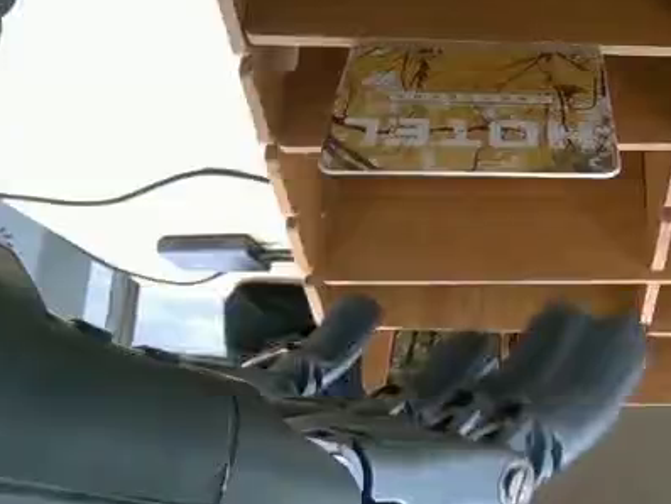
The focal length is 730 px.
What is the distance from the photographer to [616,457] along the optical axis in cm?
36.6

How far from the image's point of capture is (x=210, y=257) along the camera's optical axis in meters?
0.57

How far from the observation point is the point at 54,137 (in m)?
0.41

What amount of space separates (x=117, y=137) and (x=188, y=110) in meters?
0.06

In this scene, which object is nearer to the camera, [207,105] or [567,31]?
[567,31]

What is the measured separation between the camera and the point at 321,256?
0.735ft

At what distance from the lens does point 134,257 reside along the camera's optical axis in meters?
0.63

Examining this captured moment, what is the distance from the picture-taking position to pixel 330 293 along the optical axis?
0.23 m

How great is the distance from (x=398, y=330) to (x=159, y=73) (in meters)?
0.17

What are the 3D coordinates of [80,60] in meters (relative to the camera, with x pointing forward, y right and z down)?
(0.327, -0.104, -0.080)

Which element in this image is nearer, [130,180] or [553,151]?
[553,151]

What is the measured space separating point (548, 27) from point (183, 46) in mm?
194

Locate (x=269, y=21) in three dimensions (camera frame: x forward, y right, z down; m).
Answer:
(0.162, -0.014, -0.050)

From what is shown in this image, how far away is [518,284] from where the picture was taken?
209 mm

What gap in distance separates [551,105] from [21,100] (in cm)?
30.1

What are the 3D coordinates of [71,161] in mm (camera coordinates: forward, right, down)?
(441, -144, -51)

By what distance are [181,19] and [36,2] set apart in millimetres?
50

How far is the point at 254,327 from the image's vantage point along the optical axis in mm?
662

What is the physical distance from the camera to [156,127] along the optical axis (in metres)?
0.39

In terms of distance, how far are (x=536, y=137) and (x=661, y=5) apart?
0.159 feet

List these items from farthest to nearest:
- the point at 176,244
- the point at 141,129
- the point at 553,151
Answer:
1. the point at 176,244
2. the point at 141,129
3. the point at 553,151

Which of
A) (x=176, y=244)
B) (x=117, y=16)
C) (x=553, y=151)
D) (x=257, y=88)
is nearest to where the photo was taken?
(x=553, y=151)

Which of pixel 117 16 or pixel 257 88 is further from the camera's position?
pixel 117 16
